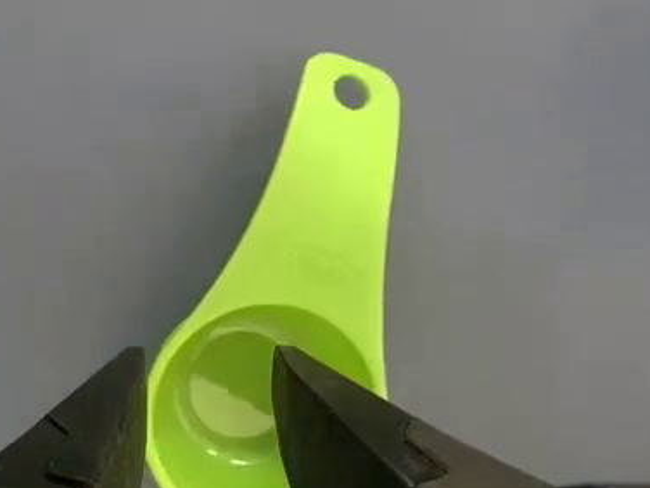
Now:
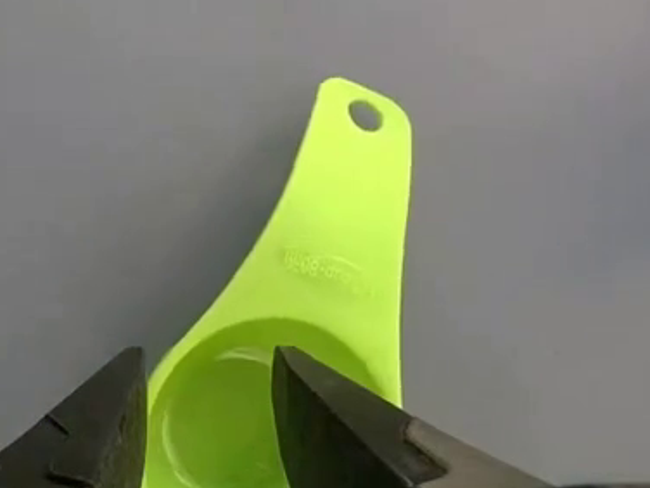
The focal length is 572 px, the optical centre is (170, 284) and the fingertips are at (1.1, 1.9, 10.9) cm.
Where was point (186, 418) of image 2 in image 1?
[194, 386]
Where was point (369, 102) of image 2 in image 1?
[356, 77]
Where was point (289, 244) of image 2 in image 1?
[279, 233]
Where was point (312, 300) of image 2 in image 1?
[302, 287]
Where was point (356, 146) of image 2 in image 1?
[342, 125]
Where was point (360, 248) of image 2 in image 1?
[346, 233]
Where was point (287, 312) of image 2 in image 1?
[281, 299]
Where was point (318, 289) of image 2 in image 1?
[308, 276]
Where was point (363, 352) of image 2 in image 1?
[351, 334]
